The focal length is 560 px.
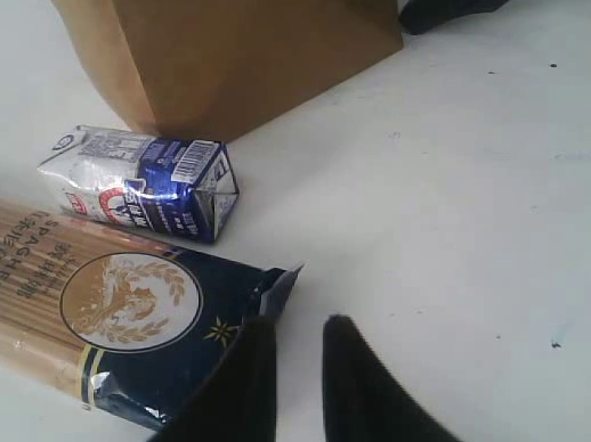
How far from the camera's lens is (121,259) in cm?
28.1

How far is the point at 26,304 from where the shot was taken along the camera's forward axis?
27.2 centimetres

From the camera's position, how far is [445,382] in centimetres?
24.4

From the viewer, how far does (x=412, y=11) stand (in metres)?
0.436

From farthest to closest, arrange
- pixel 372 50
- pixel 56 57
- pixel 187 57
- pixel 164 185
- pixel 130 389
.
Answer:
pixel 56 57, pixel 372 50, pixel 187 57, pixel 164 185, pixel 130 389

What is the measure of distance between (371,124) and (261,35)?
0.095m

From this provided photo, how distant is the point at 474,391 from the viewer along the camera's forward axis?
24.0 centimetres

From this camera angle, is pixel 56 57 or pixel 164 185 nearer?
pixel 164 185

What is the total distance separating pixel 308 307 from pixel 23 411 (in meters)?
0.140

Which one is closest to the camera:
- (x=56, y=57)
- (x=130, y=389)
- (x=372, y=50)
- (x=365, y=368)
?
(x=365, y=368)

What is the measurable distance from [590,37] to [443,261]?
0.254 meters

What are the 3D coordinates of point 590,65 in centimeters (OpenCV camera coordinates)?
(20.7, -11.0, 39.8)

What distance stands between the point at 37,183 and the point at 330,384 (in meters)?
0.337

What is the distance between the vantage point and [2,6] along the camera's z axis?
627 mm

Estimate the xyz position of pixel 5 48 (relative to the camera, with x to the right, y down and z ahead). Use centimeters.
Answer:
(-28.3, -16.8, 54.6)

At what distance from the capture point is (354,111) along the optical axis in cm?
39.6

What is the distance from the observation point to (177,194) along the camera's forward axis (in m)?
0.287

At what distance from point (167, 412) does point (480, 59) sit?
336 mm

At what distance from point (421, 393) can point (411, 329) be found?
32 millimetres

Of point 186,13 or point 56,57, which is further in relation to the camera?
point 56,57

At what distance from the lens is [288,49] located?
366mm

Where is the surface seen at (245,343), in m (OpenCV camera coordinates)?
(-0.009, 0.022, 0.101)

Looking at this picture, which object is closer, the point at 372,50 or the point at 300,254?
the point at 300,254
